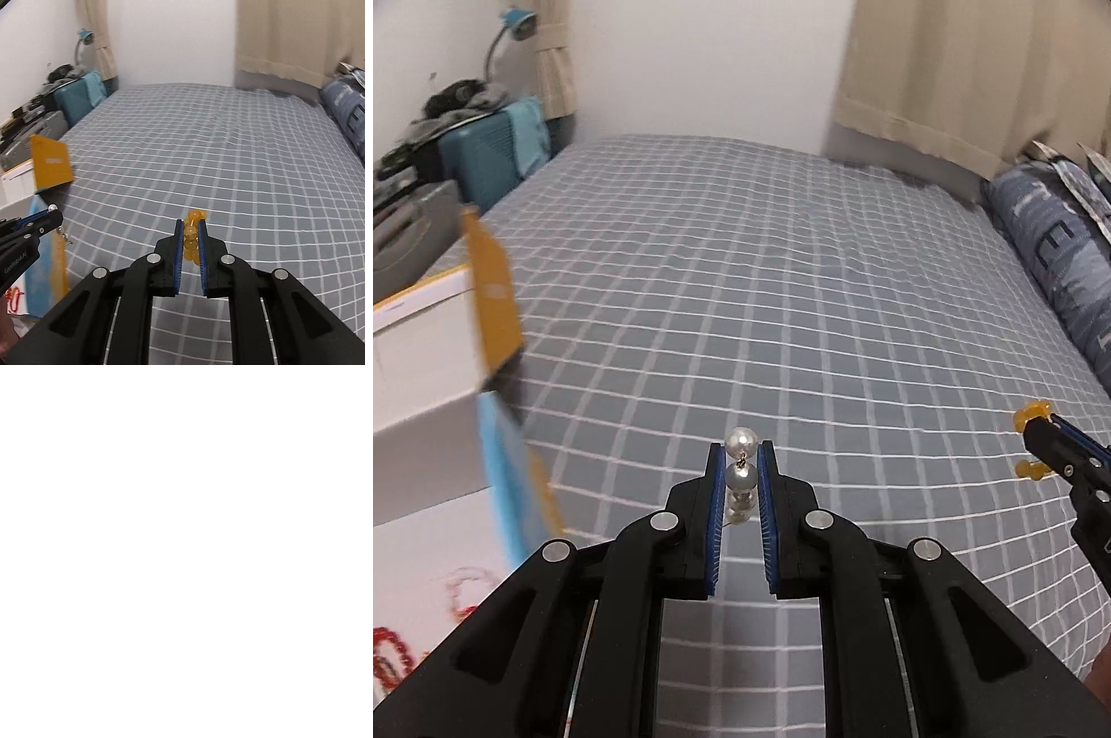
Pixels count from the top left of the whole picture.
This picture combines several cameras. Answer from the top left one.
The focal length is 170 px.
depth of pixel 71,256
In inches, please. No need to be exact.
That's 11 inches.

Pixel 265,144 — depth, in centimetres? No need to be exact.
Depth: 56 centimetres.

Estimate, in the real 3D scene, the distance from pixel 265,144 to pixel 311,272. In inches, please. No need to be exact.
About 18 inches apart.

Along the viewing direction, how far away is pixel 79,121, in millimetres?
884 millimetres, roughly.

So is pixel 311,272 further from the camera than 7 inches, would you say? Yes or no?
Yes.

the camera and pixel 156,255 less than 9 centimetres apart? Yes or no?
Yes.

